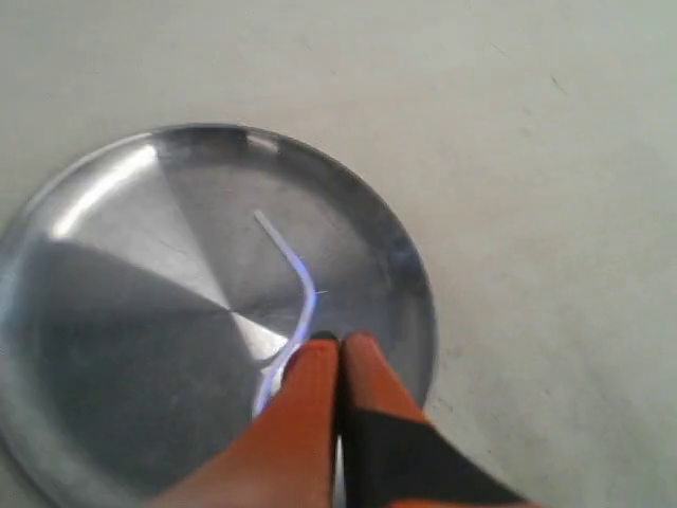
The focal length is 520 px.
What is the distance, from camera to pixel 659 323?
0.391 m

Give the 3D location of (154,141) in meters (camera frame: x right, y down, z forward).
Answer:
(-0.121, -0.059, 0.348)

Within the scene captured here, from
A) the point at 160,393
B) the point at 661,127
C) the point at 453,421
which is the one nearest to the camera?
the point at 160,393

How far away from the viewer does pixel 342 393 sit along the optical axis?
0.328 ft

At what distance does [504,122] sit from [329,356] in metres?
0.395

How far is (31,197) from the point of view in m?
0.310

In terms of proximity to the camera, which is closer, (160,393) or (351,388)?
(351,388)

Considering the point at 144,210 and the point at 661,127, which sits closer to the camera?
the point at 144,210

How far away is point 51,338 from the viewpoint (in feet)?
0.929

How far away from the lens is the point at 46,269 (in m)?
0.299

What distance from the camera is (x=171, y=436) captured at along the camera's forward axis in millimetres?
278

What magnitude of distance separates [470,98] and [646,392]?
26.2 centimetres

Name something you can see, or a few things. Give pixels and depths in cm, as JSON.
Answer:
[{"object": "plate", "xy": [107, 318], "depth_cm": 29.6}, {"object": "stick", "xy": [309, 300], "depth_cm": 33.2}]

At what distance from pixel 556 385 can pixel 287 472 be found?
0.327 m

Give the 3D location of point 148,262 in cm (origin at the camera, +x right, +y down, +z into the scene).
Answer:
(-11.4, 2.0, 31.7)

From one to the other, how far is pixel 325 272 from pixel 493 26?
323 millimetres

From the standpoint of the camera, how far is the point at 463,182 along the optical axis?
0.408 metres

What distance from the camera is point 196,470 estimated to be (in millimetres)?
274
